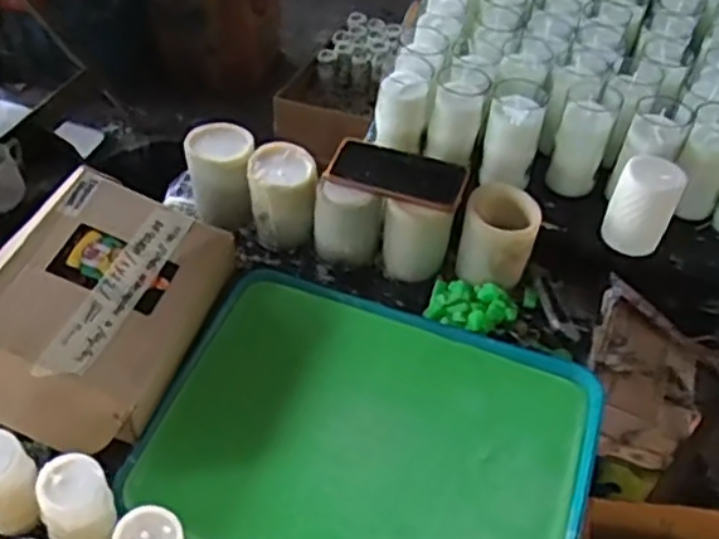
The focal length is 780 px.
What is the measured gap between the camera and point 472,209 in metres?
0.930

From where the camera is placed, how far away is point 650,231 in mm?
916

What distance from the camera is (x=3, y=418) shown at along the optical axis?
0.743m

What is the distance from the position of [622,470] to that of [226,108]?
1411 mm

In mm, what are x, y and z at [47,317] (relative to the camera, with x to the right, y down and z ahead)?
(-317, 49, 781)

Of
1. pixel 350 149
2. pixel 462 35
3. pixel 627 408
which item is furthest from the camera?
pixel 627 408

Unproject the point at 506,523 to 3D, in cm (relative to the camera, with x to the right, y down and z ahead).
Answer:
(14.4, 24.8, 77.0)

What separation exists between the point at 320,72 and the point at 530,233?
105.7 centimetres

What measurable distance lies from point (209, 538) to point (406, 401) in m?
0.246

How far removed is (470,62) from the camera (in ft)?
3.280

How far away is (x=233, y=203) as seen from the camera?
0.984 meters

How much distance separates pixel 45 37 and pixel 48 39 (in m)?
0.013

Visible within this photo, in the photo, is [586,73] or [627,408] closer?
[586,73]

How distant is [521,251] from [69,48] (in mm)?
1526

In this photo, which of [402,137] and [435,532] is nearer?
[435,532]

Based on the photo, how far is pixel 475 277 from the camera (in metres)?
0.953

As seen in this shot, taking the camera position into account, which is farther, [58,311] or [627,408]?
[627,408]

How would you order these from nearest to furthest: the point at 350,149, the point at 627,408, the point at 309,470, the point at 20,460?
1. the point at 20,460
2. the point at 309,470
3. the point at 350,149
4. the point at 627,408

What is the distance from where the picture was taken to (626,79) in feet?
3.256

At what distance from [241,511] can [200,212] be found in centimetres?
41.8

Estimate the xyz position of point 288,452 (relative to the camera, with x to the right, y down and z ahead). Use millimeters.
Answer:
(-72, 186, 792)

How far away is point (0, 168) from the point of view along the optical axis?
1433 millimetres

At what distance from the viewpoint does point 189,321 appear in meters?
0.851
